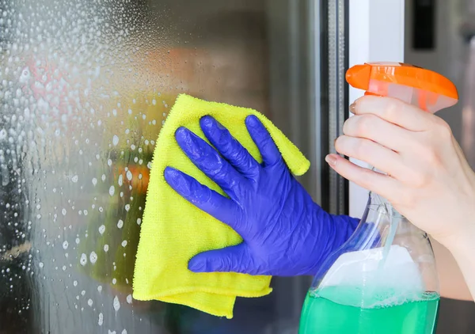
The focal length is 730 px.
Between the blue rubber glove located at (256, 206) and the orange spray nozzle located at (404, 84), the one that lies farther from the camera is the blue rubber glove.
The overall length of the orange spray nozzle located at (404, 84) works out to 9 centimetres.
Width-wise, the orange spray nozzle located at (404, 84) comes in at 3 centimetres.
